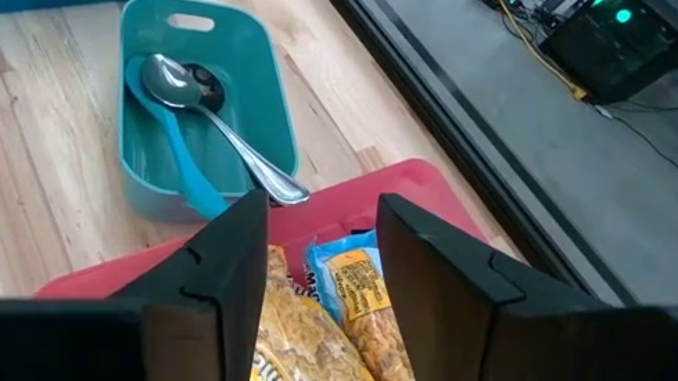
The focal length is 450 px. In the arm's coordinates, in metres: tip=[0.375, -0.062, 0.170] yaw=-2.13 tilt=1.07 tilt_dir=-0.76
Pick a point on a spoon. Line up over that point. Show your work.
Spoon: at (169, 82)
Spot straight below the gripper: (184, 366)
Offset right in the picture ≈ -0.042 m
Offset up in the picture ≈ 0.178 m
Picture right, in the arm's axes = (cos(yaw), sin(yaw)) = (cos(-2.13), sin(-2.13)) = (-0.531, -0.848)
Picture up, in the arm's axes = (-sin(yaw), cos(yaw)) = (0.848, -0.531)
Move = offset right * picture right + offset up * picture up = -0.042 * (-0.531, -0.848) + 0.178 * (0.848, -0.531) = (0.173, -0.059) m
Goal = tip + move = (0.375, -0.062) + (0.173, -0.059) = (0.548, -0.121) m
Distance to move = sqrt(0.173^2 + (-0.059)^2) = 0.183 m
Already lined up (within 0.02 m)? 0.183 >= 0.02, so no
